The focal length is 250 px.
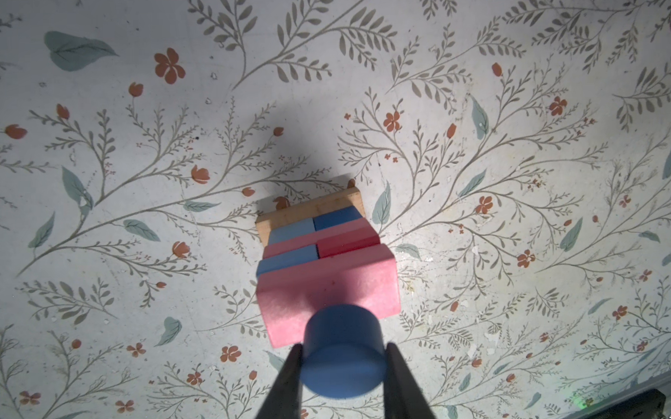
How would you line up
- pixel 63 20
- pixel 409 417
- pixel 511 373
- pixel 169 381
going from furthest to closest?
pixel 511 373, pixel 169 381, pixel 63 20, pixel 409 417

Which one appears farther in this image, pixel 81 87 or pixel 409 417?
pixel 81 87

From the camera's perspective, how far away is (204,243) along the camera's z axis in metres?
0.18

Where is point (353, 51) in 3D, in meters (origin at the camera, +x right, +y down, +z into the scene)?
(0.012, -0.096, 0.166)

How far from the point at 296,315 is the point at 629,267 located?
365 millimetres

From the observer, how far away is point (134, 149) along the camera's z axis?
0.534ft

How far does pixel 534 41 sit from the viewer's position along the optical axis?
181 mm

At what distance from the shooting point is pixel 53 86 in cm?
14.9

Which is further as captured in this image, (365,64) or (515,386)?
(515,386)

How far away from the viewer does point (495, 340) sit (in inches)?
10.16

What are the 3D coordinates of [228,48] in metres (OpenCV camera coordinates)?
(-0.064, -0.090, 0.156)

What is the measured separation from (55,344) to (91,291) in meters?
0.05

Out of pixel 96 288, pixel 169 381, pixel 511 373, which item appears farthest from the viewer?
pixel 511 373

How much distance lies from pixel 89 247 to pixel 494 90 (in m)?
0.30

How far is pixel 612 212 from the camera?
0.774 ft

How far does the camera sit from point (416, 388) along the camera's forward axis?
0.07m

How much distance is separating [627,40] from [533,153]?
102 millimetres

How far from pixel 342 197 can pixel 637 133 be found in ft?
0.89

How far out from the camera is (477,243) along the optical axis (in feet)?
0.73

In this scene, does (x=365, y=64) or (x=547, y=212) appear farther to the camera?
(x=547, y=212)

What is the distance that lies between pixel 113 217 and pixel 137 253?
0.088 ft

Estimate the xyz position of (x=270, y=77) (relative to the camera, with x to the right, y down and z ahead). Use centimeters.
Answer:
(-4.1, -7.8, 16.3)

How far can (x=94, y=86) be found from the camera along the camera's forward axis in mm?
151
